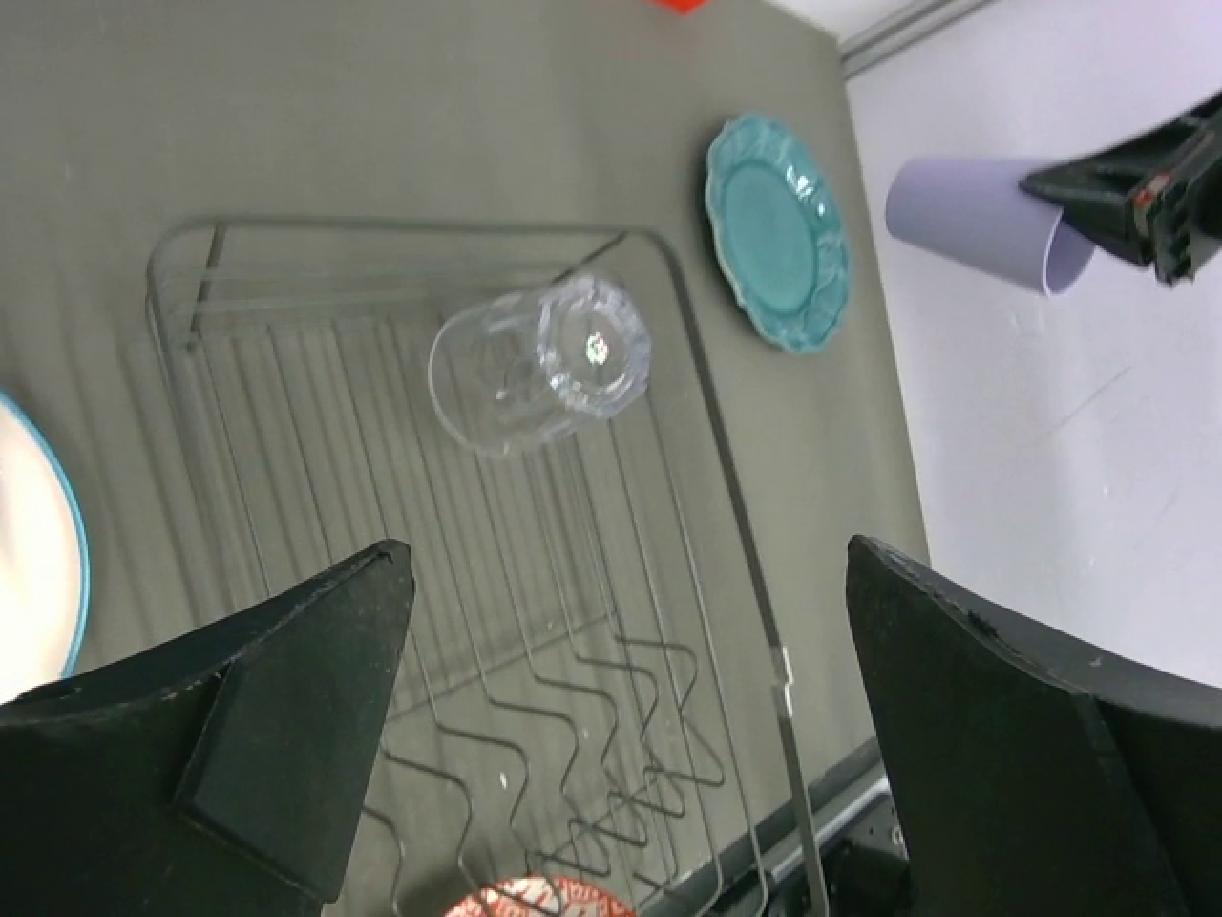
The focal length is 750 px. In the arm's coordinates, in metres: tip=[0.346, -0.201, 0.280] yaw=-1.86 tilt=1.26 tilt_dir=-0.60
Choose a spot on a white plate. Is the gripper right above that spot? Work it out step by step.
White plate: pixel (44, 553)
Spot straight below the gripper: (240, 611)
Offset right in the picture ≈ -0.076 m
Offset up in the picture ≈ 0.017 m
Picture right, in the arm's axes = (cos(yaw), sin(yaw)) = (cos(-1.86), sin(-1.86)) = (-0.285, -0.958)
Picture up, in the arm's axes = (-sin(yaw), cos(yaw)) = (0.958, -0.285)
Move = offset right × picture right + offset up × picture up = -0.076 × (-0.285, -0.958) + 0.017 × (0.958, -0.285) = (0.038, 0.068) m
New position = tip + move = (0.346, -0.201) + (0.038, 0.068) = (0.384, -0.133) m
Distance to move = √(0.038² + 0.068²) = 0.078 m
Lined up (within 0.02 m)? 0.078 ≥ 0.02, so no
